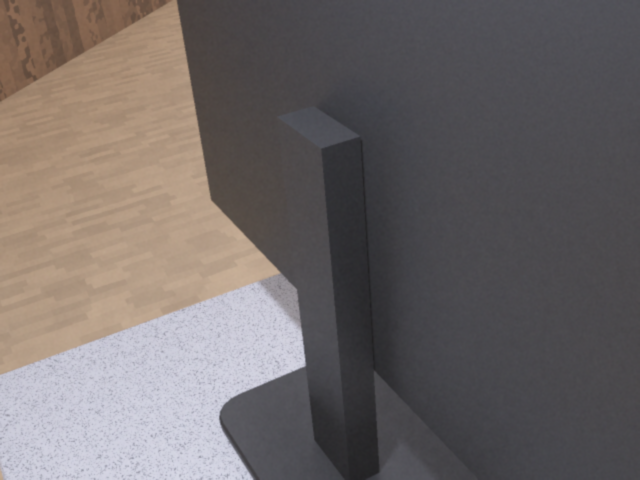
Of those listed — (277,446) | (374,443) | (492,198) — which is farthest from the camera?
(277,446)

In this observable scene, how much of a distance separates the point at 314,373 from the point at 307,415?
0.09 metres

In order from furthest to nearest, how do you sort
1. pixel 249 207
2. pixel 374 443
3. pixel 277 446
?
pixel 249 207 > pixel 277 446 > pixel 374 443

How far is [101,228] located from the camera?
2697 mm

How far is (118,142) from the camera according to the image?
10.766 feet

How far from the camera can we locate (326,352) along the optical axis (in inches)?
21.20

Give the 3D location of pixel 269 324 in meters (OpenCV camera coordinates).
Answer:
(-0.048, 0.080, 0.771)

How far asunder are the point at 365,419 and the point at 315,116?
0.21 m

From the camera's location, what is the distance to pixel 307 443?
0.62 meters

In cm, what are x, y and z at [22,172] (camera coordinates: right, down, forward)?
(-114.3, -25.9, 311.3)

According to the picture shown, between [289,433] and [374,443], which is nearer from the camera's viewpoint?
[374,443]

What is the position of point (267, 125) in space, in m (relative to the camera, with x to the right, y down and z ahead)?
(-0.037, -0.081, 0.576)

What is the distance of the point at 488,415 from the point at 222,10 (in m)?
0.34

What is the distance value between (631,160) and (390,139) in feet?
0.54

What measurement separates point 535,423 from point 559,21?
0.19 meters

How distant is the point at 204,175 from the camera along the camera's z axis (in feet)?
9.74

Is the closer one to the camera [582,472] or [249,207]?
[582,472]

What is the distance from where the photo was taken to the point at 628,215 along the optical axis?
0.29 meters

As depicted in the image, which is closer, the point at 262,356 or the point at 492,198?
the point at 492,198

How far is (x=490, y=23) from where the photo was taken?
0.32 m

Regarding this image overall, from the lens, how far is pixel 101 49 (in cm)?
433.2

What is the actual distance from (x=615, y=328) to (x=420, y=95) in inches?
5.59

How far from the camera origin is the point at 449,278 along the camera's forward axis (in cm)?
41.7
